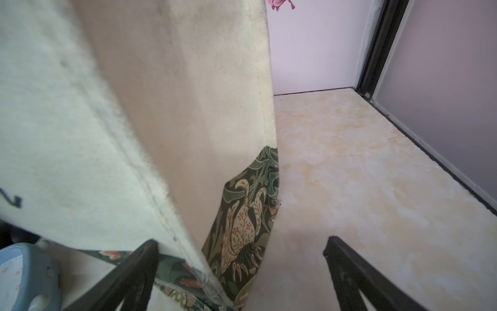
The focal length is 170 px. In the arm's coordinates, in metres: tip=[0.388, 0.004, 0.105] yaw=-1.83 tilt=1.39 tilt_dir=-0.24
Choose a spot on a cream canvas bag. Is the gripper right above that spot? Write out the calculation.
Cream canvas bag: at (99, 159)
Where the gripper would land: (254, 304)
Gap right in the picture ≈ -0.044 m
Gap up in the picture ≈ 0.002 m
Picture right, in the arm's axes = (cos(yaw), sin(yaw)) = (cos(-1.83), sin(-1.83)) = (-0.256, -0.967)
Picture up, in the arm's axes = (-sin(yaw), cos(yaw)) = (0.967, -0.256)
Move = gap right * picture right + gap up * picture up = -0.044 * (-0.256, -0.967) + 0.002 * (0.967, -0.256) = (0.013, 0.042) m
Target = tip + move = (0.388, 0.004) + (0.013, 0.042) = (0.401, 0.046) m
Length of the move = sqrt(0.013^2 + 0.042^2) = 0.044 m
Lined up (within 0.02 m)? 0.044 >= 0.02, so no
